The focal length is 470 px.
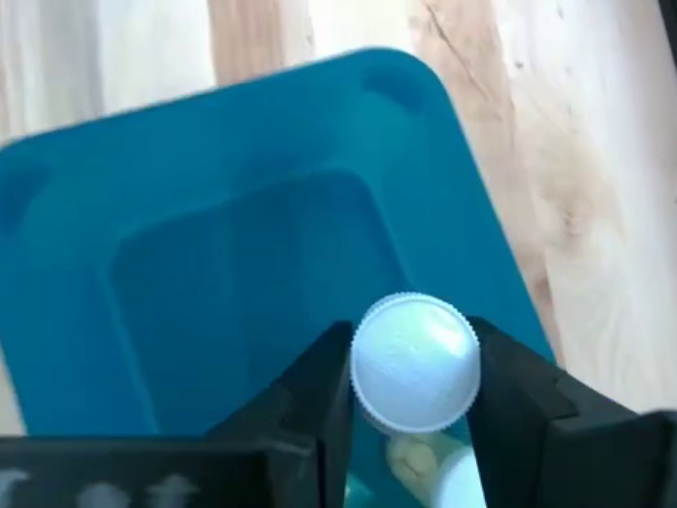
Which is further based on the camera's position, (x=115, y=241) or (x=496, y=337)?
(x=115, y=241)

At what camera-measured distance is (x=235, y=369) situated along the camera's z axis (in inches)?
6.82

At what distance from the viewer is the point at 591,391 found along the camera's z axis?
0.069 meters

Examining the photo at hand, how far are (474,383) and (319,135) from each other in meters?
0.122

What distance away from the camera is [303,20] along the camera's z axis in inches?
8.15

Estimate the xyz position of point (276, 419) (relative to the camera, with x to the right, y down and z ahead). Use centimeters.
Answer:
(-0.8, 2.2, 6.2)

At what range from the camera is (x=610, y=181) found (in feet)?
0.750

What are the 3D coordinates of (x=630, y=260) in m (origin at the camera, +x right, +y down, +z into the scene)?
(0.142, 0.003, 0.223)

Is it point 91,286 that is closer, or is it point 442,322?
point 442,322

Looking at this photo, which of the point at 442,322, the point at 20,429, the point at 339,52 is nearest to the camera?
the point at 442,322

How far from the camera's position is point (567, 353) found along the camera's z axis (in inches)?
8.16

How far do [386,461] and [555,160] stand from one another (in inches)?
6.30

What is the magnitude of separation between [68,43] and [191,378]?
141 mm

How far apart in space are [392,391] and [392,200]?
112 millimetres

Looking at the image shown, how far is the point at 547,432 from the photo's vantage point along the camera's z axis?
0.199ft

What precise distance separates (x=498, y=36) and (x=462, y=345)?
0.645 ft

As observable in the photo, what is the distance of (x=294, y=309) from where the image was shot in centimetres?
18.2

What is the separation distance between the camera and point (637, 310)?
0.720 ft

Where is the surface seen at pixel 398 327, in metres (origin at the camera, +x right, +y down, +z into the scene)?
(0.012, 0.014, 0.091)

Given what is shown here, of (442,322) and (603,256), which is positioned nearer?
(442,322)

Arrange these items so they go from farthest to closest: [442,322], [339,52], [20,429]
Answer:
[339,52] → [20,429] → [442,322]

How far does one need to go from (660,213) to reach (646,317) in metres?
0.055

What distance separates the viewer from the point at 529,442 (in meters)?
0.065
